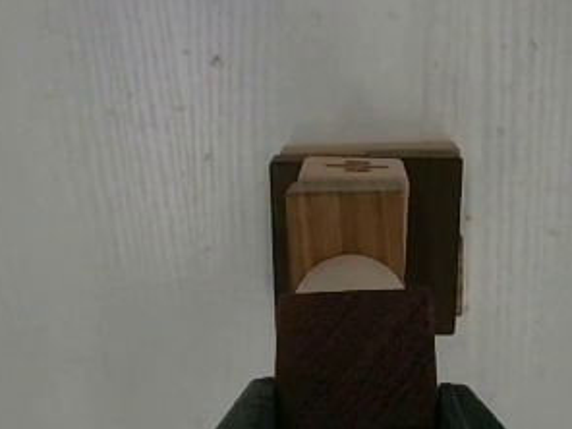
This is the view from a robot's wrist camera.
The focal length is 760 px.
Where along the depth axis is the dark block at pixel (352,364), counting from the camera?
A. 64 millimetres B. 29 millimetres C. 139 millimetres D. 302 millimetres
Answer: C
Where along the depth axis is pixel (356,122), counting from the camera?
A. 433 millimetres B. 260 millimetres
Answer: B
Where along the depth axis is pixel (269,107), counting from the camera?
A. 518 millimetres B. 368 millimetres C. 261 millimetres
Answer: C
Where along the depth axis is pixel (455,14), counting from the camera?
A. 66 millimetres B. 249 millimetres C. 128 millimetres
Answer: B
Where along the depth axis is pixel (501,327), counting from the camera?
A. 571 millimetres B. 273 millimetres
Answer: B
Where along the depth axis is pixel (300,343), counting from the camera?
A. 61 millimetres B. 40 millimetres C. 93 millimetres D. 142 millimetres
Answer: D
